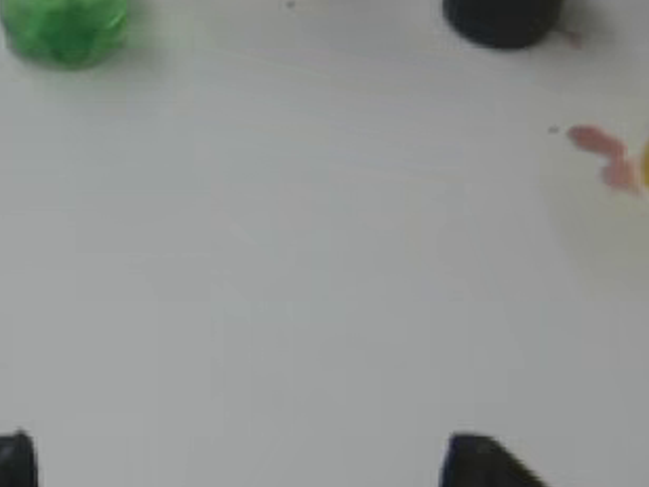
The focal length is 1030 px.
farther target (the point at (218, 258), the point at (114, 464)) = The point at (218, 258).
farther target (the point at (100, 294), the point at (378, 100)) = The point at (378, 100).
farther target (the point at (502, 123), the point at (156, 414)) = The point at (502, 123).
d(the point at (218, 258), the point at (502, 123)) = 15.4 cm.
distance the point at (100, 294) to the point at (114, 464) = 7.2 cm.
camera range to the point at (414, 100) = 48.5 cm.
